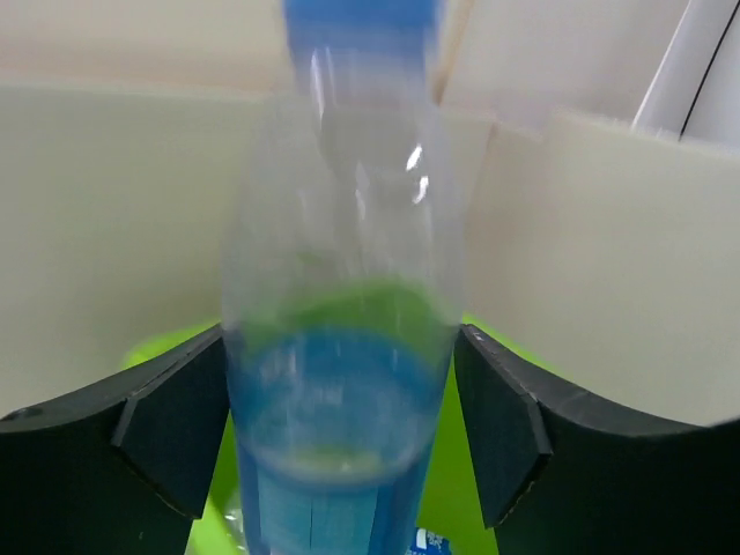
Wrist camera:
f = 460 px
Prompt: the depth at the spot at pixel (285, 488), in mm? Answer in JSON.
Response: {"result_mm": 128}

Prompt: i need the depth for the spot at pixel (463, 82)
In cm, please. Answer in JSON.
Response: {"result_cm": 63.0}

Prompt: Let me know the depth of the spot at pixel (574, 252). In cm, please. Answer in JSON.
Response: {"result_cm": 60.5}

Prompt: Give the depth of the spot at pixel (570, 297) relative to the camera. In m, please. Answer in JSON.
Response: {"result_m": 0.622}

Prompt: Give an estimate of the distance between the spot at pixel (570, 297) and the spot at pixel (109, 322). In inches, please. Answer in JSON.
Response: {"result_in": 22.1}

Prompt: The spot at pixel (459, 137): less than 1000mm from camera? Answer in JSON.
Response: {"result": true}

